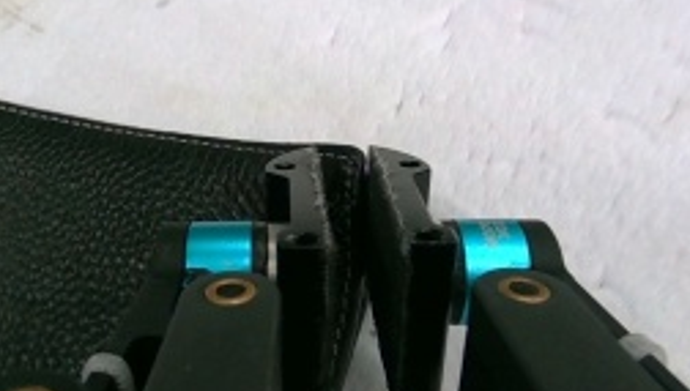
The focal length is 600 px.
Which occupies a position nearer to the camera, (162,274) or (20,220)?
(162,274)

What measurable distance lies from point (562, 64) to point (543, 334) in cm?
9.1

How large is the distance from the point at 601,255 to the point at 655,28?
0.189 feet

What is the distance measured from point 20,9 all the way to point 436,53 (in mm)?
132

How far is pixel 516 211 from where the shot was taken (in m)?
0.13

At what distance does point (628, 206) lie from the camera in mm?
124

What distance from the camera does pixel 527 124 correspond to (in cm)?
13.6

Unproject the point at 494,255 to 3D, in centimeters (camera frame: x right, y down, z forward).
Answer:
(2.1, 0.9, 8.6)

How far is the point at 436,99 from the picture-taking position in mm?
143

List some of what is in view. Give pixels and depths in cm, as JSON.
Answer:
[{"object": "black leather wallet", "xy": [31, 288], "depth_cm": 11.9}]

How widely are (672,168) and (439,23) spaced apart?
0.206 ft

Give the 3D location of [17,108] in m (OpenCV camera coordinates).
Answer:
(-0.086, -0.023, 0.151)

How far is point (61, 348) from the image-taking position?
0.11m

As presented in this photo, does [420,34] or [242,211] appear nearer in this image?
[242,211]

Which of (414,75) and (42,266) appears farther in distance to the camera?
(414,75)

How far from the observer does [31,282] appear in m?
0.12

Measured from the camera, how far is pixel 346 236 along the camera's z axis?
11.2cm

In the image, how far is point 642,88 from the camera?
136mm
